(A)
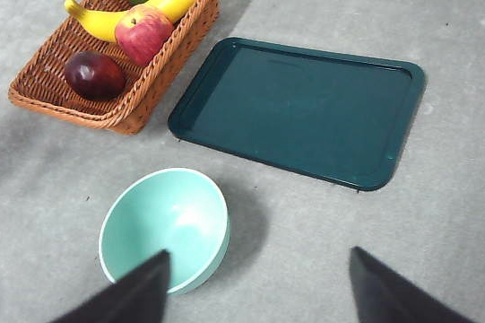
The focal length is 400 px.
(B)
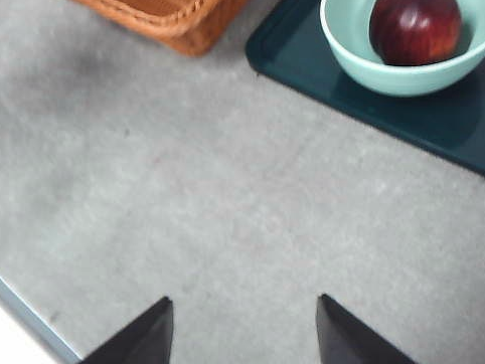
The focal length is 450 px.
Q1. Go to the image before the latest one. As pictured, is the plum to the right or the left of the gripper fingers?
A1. Left.

